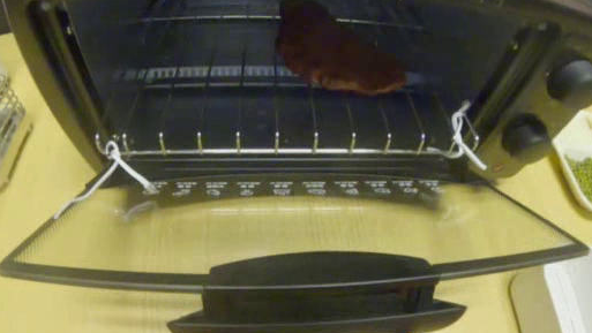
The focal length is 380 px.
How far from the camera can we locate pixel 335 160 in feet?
0.909

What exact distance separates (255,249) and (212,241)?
3.1 centimetres

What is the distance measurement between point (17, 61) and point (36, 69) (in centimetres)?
31.9

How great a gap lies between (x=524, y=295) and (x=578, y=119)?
291 millimetres

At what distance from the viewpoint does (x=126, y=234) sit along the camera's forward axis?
0.244 metres

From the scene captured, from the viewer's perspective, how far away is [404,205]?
10.96 inches

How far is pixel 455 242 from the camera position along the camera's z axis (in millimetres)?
257

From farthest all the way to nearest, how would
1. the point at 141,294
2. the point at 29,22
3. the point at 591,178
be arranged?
the point at 591,178, the point at 141,294, the point at 29,22

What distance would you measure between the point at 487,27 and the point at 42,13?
0.853ft

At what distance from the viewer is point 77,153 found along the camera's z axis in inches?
11.48

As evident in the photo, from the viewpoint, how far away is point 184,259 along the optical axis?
0.781 ft

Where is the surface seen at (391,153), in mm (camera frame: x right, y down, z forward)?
(72, -11, 273)

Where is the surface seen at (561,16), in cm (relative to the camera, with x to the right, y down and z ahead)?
(14.5, -9.7, 14.8)

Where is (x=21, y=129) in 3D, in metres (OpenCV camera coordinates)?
(-0.275, -0.045, 0.294)

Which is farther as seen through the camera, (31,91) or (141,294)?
(31,91)

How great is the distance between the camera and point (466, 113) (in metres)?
0.240

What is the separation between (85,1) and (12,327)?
0.260 meters

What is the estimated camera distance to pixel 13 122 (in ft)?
0.928

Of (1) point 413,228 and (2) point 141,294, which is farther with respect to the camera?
(1) point 413,228

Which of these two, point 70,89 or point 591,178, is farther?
point 591,178

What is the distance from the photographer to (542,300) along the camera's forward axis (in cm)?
19.9

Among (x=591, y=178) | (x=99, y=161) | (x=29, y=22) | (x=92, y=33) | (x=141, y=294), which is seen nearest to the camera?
(x=29, y=22)
